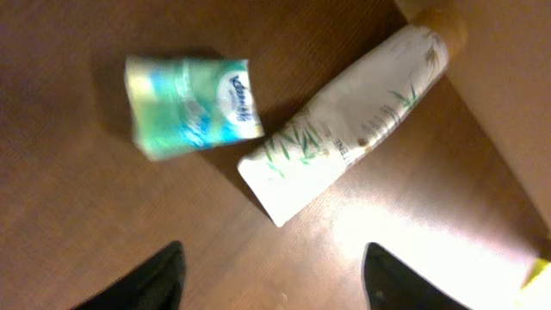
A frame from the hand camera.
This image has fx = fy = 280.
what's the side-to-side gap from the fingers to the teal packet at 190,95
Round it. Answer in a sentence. The side offset from the fingertips to the teal packet at 190,95 works out to 0.05 metres left.
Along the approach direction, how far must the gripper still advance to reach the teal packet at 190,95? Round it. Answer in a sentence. Looking down the gripper's axis, the fingertips are behind the teal packet at 190,95 by 0.09 metres.
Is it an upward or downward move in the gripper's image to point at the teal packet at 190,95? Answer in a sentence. To line up on the teal packet at 190,95, the camera view shows the gripper should go up.
